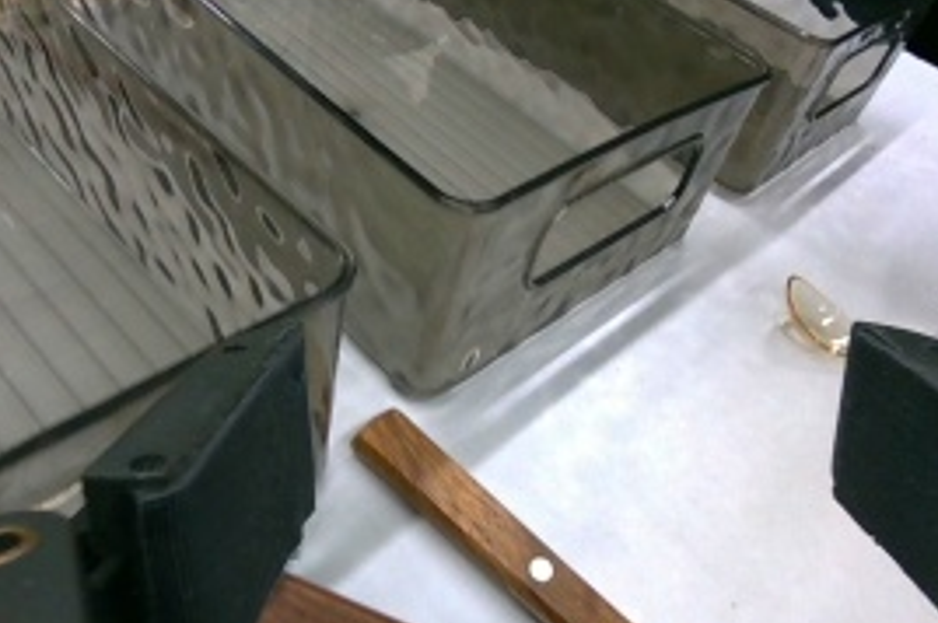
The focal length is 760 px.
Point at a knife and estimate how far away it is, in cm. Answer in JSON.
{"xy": [397, 449], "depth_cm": 20.2}
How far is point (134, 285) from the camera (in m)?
0.229
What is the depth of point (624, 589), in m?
0.200
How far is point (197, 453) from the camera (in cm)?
6.7
